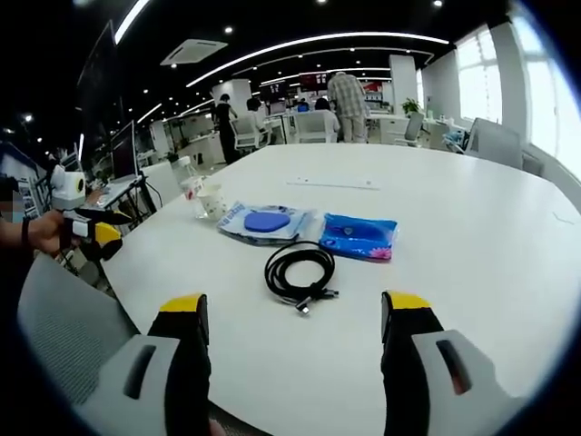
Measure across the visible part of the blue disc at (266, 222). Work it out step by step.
Physical size ≈ 9.9 cm
Edges: (244, 222), (289, 222)
Size in the image = 289 − 244 = 45 px
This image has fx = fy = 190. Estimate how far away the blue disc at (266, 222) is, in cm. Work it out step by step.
Distance = focal length × physical size / size in the image = 190 × 9.9 / 45 = 41.8 cm
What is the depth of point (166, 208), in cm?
60.6
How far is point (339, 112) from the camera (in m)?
2.287
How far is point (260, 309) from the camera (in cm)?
23.8
